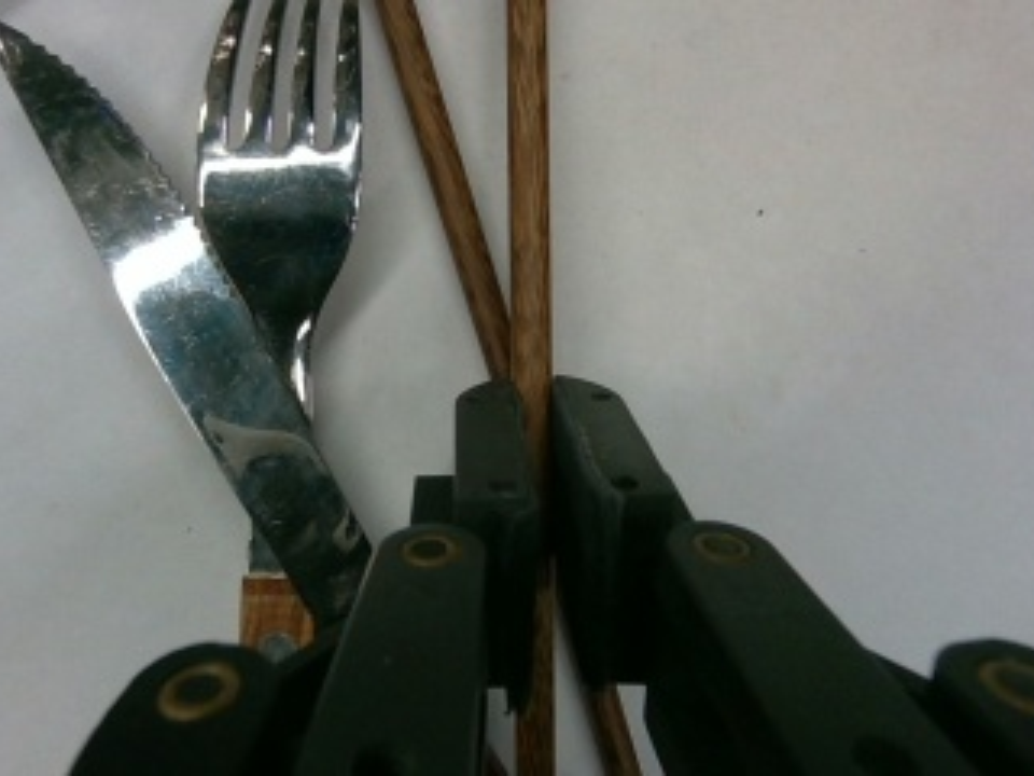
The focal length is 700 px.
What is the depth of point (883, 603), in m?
0.123
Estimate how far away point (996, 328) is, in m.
0.127
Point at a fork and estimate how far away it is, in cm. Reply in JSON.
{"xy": [276, 176], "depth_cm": 10.8}
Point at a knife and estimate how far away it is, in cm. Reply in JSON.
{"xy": [192, 318], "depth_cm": 10.7}
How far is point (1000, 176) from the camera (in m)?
0.129
